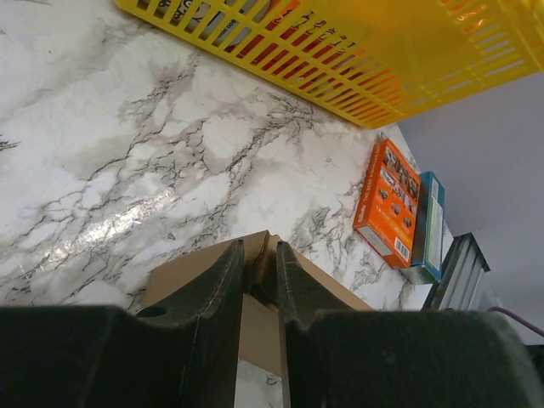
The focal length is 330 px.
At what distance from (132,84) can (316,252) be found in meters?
0.243

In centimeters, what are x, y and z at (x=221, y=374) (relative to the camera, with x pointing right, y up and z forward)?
(-1.3, -4.0, 8.0)

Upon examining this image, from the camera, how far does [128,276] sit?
0.768 feet

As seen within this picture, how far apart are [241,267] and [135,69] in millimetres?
237

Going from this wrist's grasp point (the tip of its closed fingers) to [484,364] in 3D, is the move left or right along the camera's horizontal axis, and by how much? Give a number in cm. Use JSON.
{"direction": "right", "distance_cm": 2.6}

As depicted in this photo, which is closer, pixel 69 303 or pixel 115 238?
pixel 69 303

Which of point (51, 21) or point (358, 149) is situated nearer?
point (51, 21)

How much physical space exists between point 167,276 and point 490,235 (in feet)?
2.170

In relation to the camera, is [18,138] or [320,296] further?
[18,138]

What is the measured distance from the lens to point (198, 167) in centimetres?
29.8

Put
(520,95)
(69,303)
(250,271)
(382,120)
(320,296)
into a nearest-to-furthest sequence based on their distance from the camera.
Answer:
(320,296), (250,271), (69,303), (382,120), (520,95)

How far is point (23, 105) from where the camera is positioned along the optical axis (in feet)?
0.720

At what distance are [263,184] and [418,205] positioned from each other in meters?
0.290

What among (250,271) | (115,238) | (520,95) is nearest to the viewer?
(250,271)

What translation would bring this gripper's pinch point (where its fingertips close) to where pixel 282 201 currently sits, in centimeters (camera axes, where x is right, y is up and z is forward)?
(1.5, 2.5, 20.7)

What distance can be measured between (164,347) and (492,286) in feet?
2.640

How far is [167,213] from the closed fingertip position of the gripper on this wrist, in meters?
0.142

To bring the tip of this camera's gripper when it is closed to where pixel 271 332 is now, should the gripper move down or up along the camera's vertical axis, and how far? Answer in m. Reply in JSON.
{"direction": "down", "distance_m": 0.047}

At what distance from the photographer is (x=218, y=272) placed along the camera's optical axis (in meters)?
0.105

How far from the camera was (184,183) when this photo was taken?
28.4cm

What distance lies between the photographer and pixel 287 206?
35.9cm

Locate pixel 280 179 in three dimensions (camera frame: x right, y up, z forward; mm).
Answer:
(6, 31, 362)

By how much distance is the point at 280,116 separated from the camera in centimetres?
39.3

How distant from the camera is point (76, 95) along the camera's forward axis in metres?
0.244

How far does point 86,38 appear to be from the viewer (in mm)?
261

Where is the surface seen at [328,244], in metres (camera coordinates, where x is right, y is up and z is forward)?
(0.063, -0.042, 0.386)

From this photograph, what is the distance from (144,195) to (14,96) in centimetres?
10.4
